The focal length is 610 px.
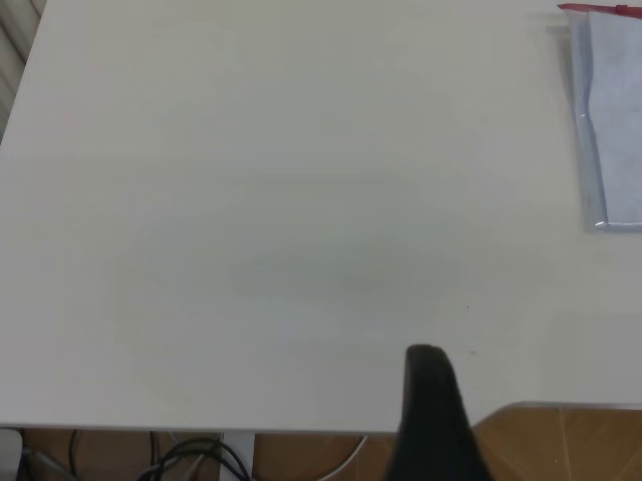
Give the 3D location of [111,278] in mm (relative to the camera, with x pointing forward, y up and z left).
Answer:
(484, -24, 169)

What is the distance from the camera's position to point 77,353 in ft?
1.505

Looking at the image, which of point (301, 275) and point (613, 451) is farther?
point (613, 451)

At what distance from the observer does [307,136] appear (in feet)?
1.777

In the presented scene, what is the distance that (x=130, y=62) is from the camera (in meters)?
0.580

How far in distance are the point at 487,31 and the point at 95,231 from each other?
0.402m

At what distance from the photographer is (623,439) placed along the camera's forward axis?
0.973 meters

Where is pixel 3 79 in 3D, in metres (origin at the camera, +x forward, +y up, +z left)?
(0.686, 0.187, 0.358)

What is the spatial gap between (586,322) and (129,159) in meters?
0.394

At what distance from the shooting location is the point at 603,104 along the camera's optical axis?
0.549 m

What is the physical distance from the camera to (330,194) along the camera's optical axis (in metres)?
0.516

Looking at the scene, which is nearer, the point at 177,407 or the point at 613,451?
the point at 177,407

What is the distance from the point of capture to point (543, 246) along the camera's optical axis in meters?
0.494

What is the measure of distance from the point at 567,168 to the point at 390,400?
0.252 metres

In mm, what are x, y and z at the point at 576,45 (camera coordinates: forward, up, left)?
(579, 189, -232)

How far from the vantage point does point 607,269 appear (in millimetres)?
485

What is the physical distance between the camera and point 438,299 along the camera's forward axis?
0.475 m

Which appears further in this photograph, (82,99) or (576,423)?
(576,423)

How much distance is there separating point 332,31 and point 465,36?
0.127 m

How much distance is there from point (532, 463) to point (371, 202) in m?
0.647

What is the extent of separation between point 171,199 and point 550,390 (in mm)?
331
